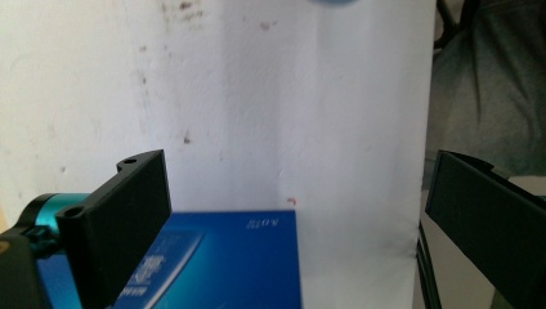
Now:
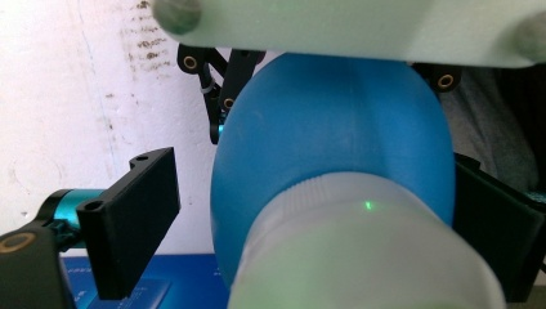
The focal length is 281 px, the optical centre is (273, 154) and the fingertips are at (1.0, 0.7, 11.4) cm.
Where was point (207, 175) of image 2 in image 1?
[239, 130]
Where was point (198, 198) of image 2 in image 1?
[229, 154]
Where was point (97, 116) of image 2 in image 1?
[131, 70]
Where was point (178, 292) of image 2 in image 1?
[212, 242]
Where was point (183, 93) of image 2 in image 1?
[216, 44]
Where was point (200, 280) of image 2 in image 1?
[234, 232]
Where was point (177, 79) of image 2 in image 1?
[209, 29]
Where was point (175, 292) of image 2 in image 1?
[209, 243]
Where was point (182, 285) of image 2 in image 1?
[216, 236]
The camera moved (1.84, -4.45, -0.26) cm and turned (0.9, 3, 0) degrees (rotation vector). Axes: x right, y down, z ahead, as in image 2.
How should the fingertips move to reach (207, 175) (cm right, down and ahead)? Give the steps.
Match in image 1: (239, 130)
Lens distortion: small
With the camera's turn undone = (239, 130) rotated by (-0.9, -3, 0) degrees = (224, 134)
Parallax in y = 134 - 175 = -41 px
Pixels from centre = 134 - 154 = -20 px
Depth = (focal length * move down - pixels from centre * move ahead) / parallax = (281 * (-4.45) - (-20) * (-0.26)) / (-41) = (-1250.45 - 5.2) / (-41) = -1255.65 / (-41) = 30.6 cm
Right of the camera = (x - centre x) * depth / focal length = (207 - 273) * 30.6 / 281 = -7.2 cm
Down from the camera = (y - centre y) * depth / focal length = (175 - 154) * 30.6 / 281 = 2.3 cm
Offset = (right, down, depth) - fingertips = (-7.2, 2.3, 30.6) - (1.0, 0.7, 11.4) = (-8.2, 1.6, 19.2) cm
Would the fingertips close on that exact spot? no
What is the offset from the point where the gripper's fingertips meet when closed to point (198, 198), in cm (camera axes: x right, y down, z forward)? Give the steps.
Match in image 1: (229, 154)
Lens distortion: small
With the camera's turn undone = (229, 154) rotated by (-0.9, -3, 0) degrees = (214, 158)
Parallax in y = 158 - 198 = -40 px
Pixels from centre = 158 - 154 = 4 px
Depth = (focal length * move down - pixels from centre * move ahead) / parallax = (281 * (-4.45) - 4 * (-0.26)) / (-40) = (-1250.45 - (-1.04)) / (-40) = -1249.41 / (-40) = 31.2 cm
Right of the camera = (x - centre x) * depth / focal length = (198 - 273) * 31.2 / 281 = -8.3 cm
Down from the camera = (y - centre y) * depth / focal length = (198 - 154) * 31.2 / 281 = 4.9 cm
Offset = (right, down, depth) - fingertips = (-8.3, 4.9, 31.2) - (1.0, 0.7, 11.4) = (-9.3, 4.2, 19.8) cm
Would the fingertips close on that exact spot? no
